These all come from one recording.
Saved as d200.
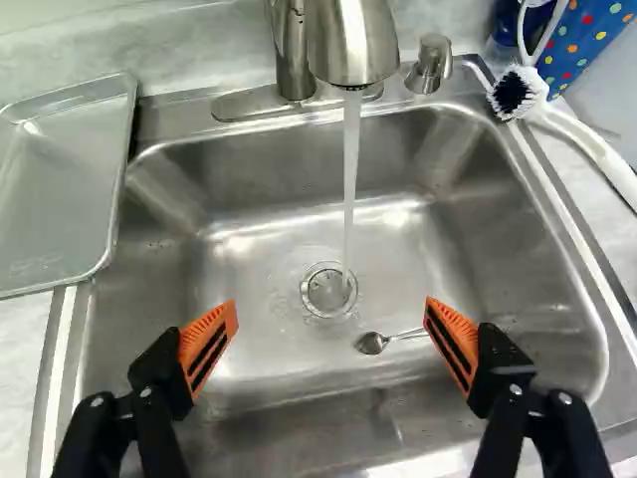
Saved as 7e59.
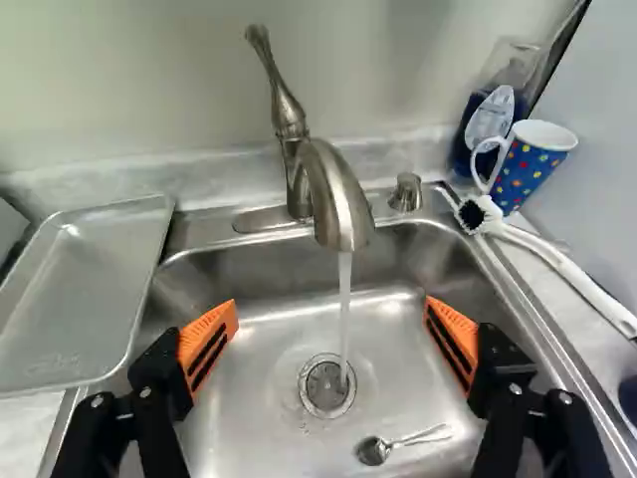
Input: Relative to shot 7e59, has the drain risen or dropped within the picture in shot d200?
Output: risen
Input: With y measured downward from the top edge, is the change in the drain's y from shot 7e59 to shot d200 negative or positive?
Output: negative
